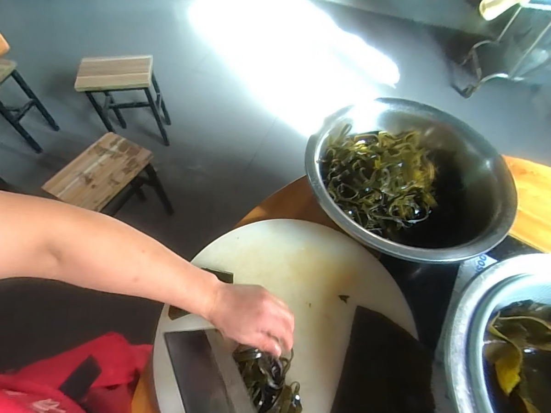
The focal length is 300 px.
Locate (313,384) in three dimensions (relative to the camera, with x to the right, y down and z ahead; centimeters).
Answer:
(6.4, 30.0, 50.2)

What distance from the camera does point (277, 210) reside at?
0.707 metres

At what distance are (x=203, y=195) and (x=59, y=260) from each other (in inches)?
60.17

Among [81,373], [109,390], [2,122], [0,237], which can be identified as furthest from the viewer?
[2,122]

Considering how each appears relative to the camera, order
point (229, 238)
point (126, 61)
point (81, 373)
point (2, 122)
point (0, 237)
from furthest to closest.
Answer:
point (2, 122), point (126, 61), point (229, 238), point (81, 373), point (0, 237)

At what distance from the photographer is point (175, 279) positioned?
1.301ft

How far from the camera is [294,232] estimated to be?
25.37 inches

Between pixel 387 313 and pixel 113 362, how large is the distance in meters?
0.514

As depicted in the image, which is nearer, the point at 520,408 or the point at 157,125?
the point at 520,408

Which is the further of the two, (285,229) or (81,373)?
(285,229)

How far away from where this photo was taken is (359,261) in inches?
23.88

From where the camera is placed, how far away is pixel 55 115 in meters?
2.085

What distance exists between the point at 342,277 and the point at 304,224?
0.141m

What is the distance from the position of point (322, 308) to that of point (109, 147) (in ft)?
3.773

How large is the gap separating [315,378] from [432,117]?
2.039 ft

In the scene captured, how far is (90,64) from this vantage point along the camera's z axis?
4.954 ft

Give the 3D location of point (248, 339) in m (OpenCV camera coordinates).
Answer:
(-0.039, 0.195, 0.436)

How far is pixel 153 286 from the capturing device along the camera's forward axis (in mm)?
384

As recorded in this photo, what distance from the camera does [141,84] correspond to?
5.001 feet

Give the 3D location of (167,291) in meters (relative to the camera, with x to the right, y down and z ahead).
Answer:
(-0.143, 0.112, 0.395)

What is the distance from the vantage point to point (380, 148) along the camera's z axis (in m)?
0.662

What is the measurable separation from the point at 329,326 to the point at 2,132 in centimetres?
223.3

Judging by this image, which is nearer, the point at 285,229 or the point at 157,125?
the point at 285,229
